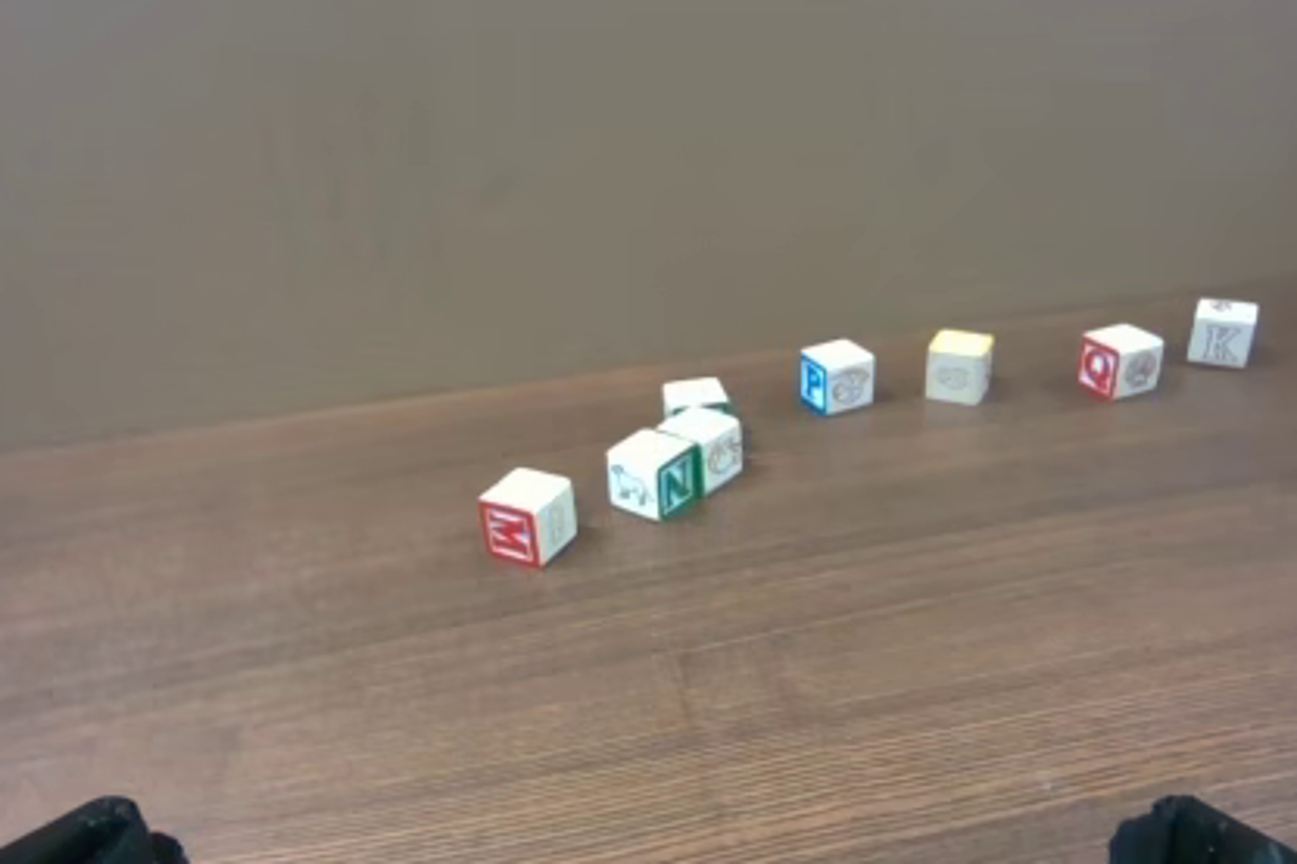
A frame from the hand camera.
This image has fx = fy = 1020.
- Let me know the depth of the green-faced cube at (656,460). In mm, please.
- 462 millimetres
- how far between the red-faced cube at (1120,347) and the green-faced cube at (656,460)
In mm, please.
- 262 millimetres
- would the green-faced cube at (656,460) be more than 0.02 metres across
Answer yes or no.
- yes
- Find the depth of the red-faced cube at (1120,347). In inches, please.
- 20.9 inches
